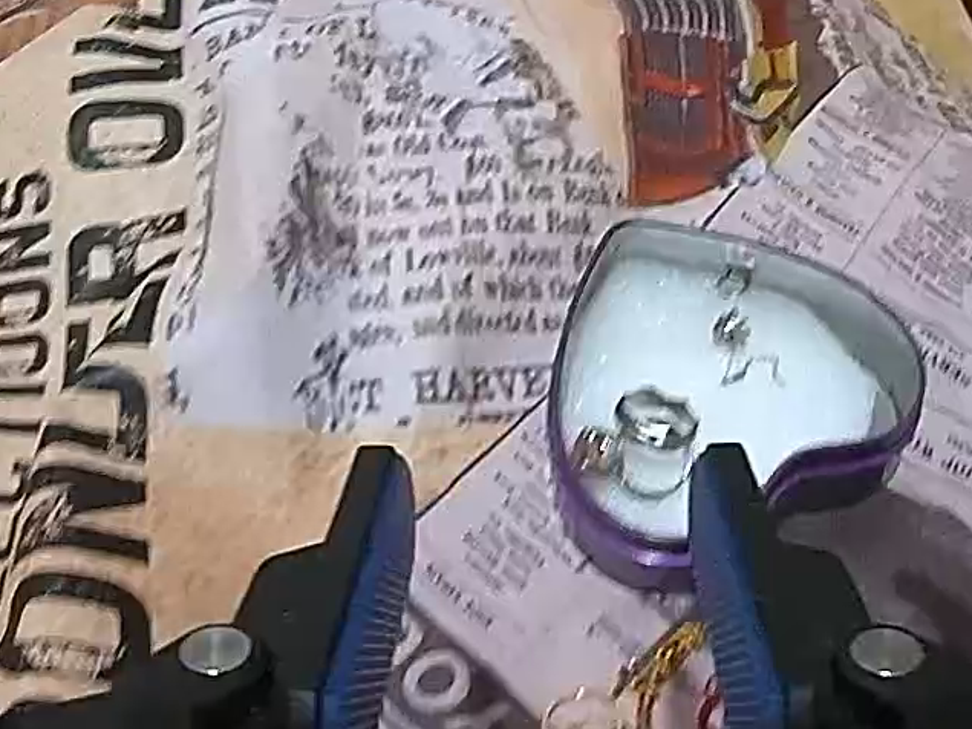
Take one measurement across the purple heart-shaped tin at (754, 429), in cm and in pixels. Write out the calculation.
Real size ~ 9.2 cm
Edges: (551, 378), (897, 465)
Size in pixels = sqrt((897 - 551)**2 + (465 - 378)**2) = 357 px
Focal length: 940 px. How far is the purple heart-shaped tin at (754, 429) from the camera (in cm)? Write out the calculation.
Depth = focal length * real size / size in pixels = 940 * 9.2 / 357 = 24.2 cm
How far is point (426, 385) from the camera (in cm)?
25.9
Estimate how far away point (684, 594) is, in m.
0.225
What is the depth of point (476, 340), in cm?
26.9
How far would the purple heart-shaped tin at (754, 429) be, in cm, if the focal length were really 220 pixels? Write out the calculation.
Depth = focal length * real size / size in pixels = 220 * 9.2 / 357 = 5.7 cm
